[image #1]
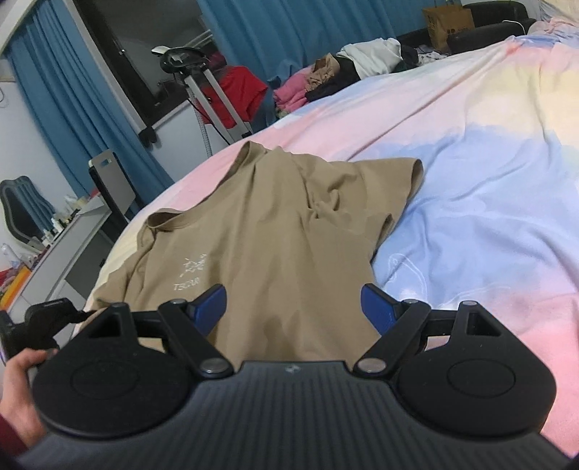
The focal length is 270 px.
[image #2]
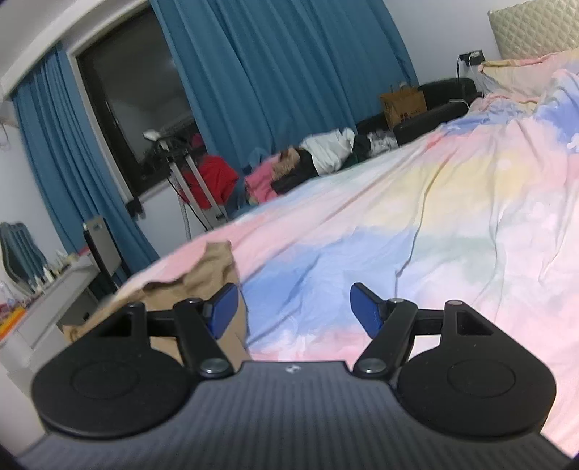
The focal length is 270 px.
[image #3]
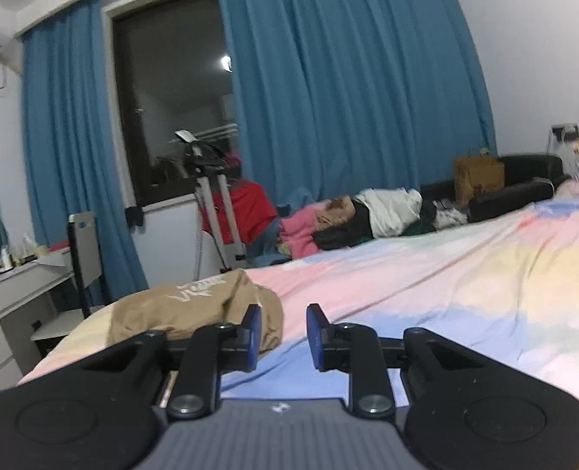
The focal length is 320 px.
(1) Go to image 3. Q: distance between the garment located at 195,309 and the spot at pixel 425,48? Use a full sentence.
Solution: Measured point to point, the garment located at 195,309 and the spot at pixel 425,48 are 200.3 centimeters apart.
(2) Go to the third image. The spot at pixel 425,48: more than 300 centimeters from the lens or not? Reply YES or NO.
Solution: NO
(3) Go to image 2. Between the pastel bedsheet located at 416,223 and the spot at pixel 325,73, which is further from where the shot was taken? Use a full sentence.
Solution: Comparing how far the spot at pixel 325,73 and the pastel bedsheet located at 416,223 are from the camera, the farther is the spot at pixel 325,73.
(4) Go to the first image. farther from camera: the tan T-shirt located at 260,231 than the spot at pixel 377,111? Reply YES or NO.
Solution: NO
